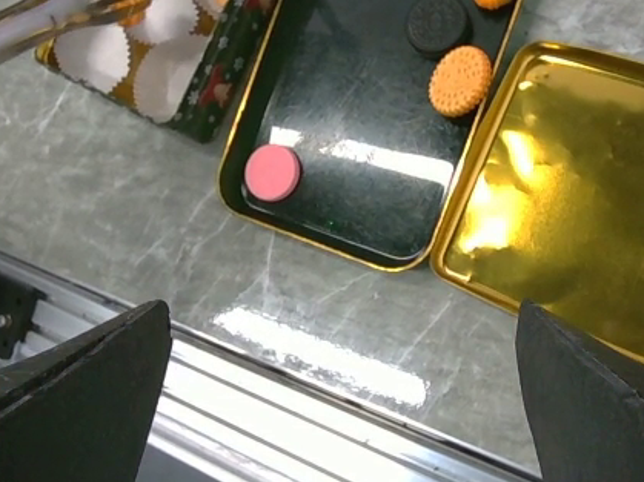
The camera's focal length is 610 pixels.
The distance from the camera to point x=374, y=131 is 446 mm.
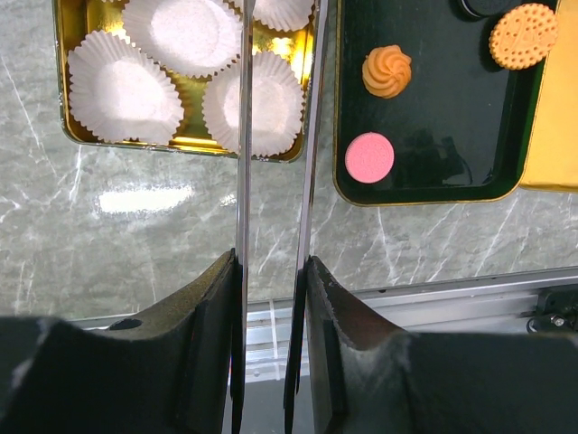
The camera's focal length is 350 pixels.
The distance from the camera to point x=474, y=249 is 371 mm.
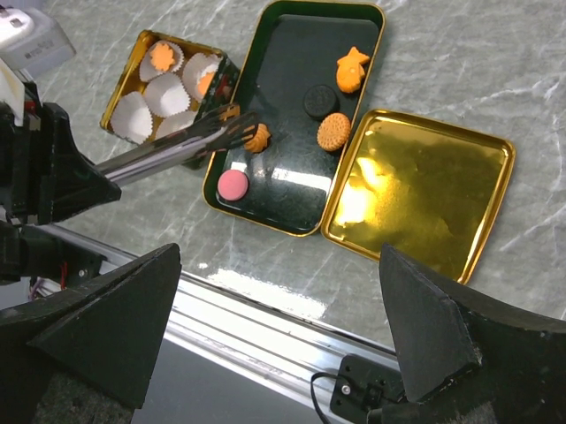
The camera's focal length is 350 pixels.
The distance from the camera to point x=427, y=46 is 433 mm.
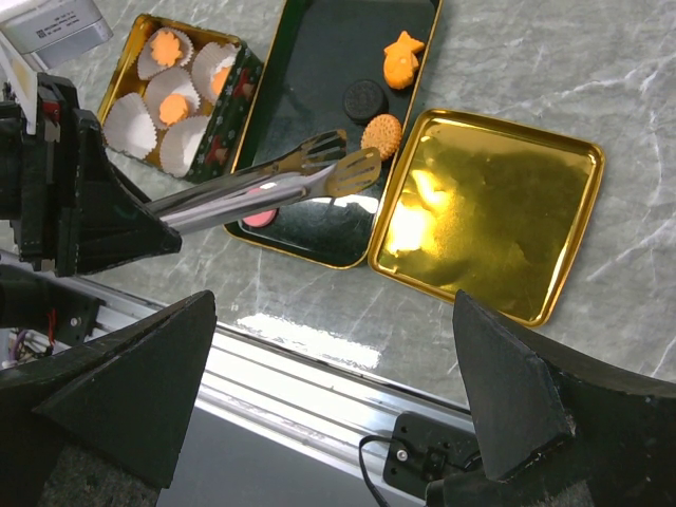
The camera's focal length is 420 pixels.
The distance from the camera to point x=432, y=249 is 406 mm.
